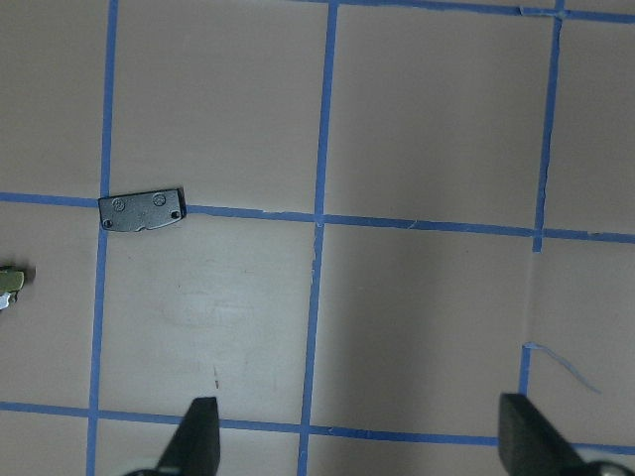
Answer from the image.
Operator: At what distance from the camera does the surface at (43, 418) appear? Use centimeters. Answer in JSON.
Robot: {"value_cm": 52.4}
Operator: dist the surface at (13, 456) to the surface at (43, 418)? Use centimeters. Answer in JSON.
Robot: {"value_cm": 5.8}
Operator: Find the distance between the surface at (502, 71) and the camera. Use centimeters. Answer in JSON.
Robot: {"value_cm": 50.2}
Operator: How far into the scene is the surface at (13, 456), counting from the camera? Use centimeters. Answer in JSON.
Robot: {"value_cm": 52.6}
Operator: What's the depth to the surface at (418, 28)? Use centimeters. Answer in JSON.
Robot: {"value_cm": 50.0}
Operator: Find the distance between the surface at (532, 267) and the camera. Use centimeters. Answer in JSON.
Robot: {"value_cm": 51.0}
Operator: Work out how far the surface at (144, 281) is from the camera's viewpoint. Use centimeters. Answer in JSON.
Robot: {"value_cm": 51.6}
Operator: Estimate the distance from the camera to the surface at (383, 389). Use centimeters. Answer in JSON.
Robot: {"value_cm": 51.8}
